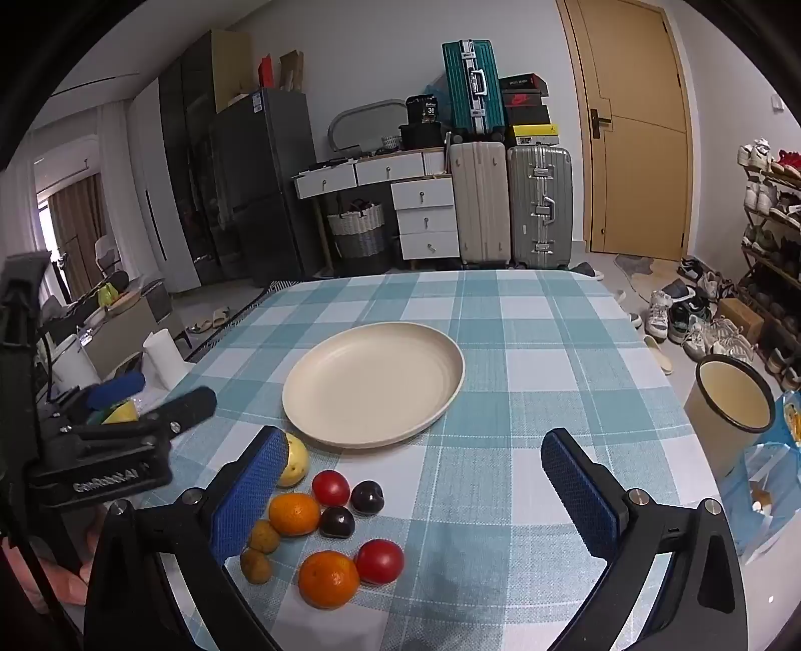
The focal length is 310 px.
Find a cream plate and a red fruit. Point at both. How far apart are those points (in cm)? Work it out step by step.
Cream plate: pixel (374, 385), depth ≈ 33.6 cm
Red fruit: pixel (379, 559), depth ≈ 15.7 cm
Gap in the image plane ≈ 9.2 cm
Depth gap = 33.6 - 15.7 = 17.9 cm
Distance = √(gap in the image plane² + depth gap²) = √(9.2² + 17.9²) = 20.1 cm
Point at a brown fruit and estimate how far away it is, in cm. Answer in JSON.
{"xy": [257, 568], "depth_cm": 15.3}
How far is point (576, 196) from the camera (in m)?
1.715
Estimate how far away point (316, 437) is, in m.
0.250
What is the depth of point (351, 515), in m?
0.198
